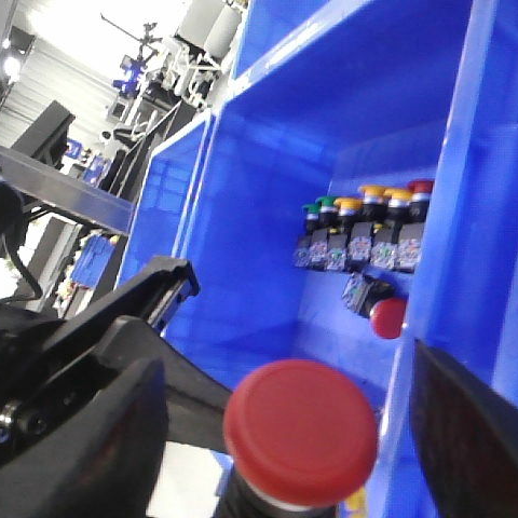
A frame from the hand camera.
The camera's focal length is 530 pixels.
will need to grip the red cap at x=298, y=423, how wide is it 36 mm
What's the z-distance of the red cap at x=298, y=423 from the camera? 125 mm
